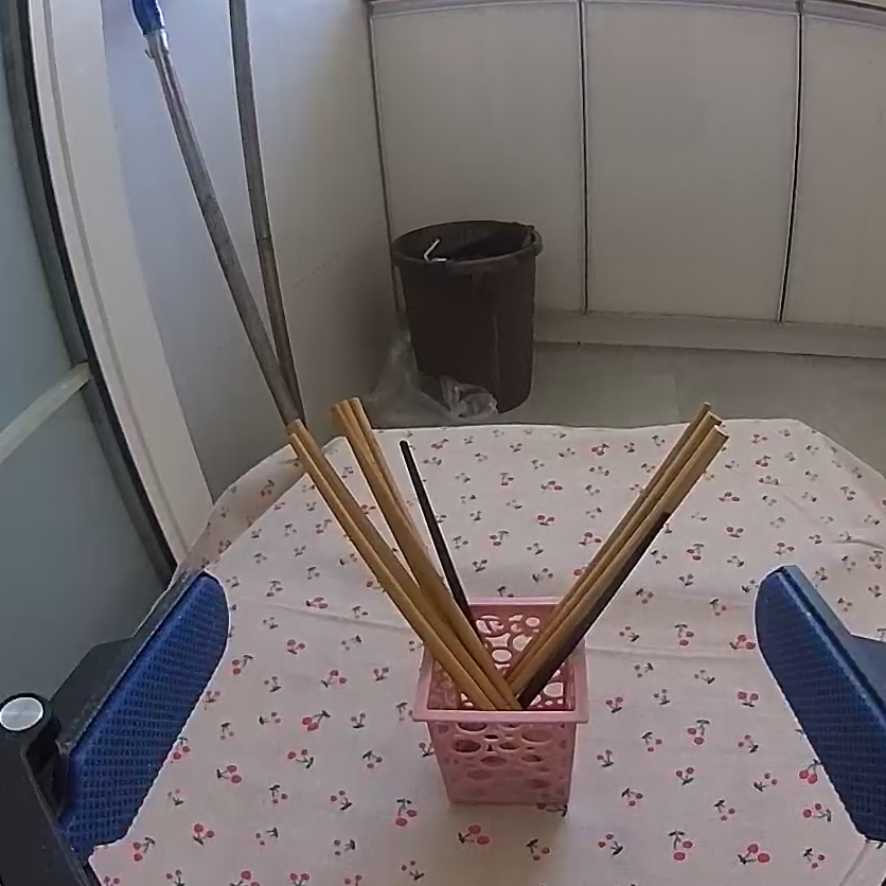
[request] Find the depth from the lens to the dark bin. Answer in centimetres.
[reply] 101.2
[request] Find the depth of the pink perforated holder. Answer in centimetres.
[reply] 28.2
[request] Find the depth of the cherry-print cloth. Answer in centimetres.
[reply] 28.0
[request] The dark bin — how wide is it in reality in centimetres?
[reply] 21.6
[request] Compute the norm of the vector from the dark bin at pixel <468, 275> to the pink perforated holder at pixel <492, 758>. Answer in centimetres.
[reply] 81.7
